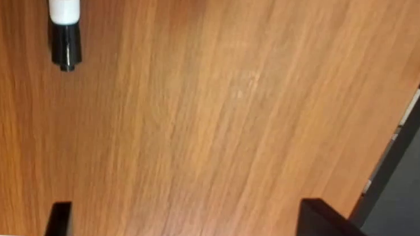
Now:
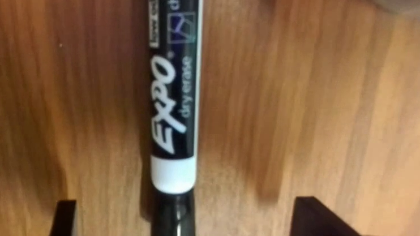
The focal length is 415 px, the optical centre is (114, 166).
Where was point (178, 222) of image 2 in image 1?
[67, 45]
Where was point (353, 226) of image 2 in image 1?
[201, 67]
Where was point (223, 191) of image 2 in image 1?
[107, 31]
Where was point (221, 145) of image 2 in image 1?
out of view
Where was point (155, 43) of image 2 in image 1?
out of view
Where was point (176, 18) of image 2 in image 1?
out of view
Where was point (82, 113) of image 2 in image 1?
out of view
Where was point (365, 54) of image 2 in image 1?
out of view
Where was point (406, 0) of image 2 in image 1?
out of view
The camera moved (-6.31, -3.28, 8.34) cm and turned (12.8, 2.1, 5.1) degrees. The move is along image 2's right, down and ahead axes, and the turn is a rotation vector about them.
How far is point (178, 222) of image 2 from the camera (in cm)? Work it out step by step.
Match in image 1: (67, 45)
Lens distortion: small
Corrected for the turn = (67, 45) rotated by (-12.8, -2.1, -5.1) degrees = (47, 146)
Shift in x = 47 - 178 = -131 px
Pixels from centre = 47 - 114 = -67 px
Depth = (focal length * move right - pixels from centre * move ahead) / shift = (415 * (-6.31) - (-67) * 8.34) / (-131) = (-2618.65 - (-558.78)) / (-131) = -2059.87 / (-131) = 15.7 cm
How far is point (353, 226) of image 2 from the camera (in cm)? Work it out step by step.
Match in image 1: (201, 67)
Lens distortion: small
Corrected for the turn = (201, 67) rotated by (-12.8, -2.1, -5.1) degrees = (178, 155)
Shift in x = 178 - 353 = -175 px
Pixels from centre = 178 - 114 = 64 px
Depth = (focal length * move right - pixels from centre * move ahead) / shift = (415 * (-6.31) - 64 * 8.34) / (-175) = (-2618.65 - 533.76) / (-175) = -3152.41 / (-175) = 18.0 cm
